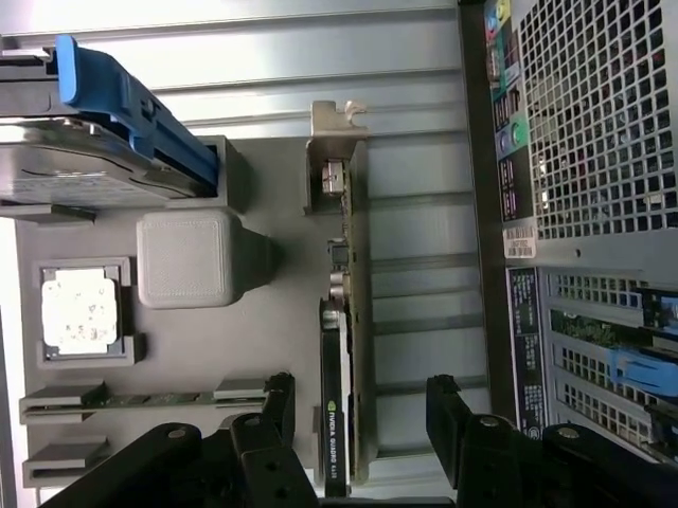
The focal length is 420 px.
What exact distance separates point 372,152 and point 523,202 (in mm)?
97

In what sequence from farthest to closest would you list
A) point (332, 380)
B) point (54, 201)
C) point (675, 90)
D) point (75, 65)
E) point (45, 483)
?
1. point (45, 483)
2. point (54, 201)
3. point (332, 380)
4. point (675, 90)
5. point (75, 65)

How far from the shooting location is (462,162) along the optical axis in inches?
10.50

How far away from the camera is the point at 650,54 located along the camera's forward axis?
13.0cm

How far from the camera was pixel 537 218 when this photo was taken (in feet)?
0.69

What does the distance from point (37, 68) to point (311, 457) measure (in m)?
0.24

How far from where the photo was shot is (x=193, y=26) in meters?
0.27

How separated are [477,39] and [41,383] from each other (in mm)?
341

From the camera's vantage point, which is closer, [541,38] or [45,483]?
[541,38]

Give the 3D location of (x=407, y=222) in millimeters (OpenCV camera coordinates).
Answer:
(44, -23, 267)

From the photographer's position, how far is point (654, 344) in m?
0.14

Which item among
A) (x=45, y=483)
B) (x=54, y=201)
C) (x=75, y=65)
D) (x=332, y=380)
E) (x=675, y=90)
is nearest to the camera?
(x=75, y=65)

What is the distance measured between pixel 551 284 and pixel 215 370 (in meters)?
0.21

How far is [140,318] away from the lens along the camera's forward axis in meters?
0.26

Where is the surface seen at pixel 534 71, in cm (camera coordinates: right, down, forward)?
(9.7, -9.3, 20.3)

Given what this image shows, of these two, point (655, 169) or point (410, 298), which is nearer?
point (655, 169)

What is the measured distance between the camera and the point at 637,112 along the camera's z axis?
0.462ft

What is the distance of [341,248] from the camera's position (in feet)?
0.62

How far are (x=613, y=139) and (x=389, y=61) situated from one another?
156 mm

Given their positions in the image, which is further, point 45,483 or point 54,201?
point 45,483

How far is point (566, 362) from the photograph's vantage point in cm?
23.1

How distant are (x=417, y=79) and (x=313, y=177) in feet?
0.33

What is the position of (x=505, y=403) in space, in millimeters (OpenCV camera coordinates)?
(102, 88, 252)
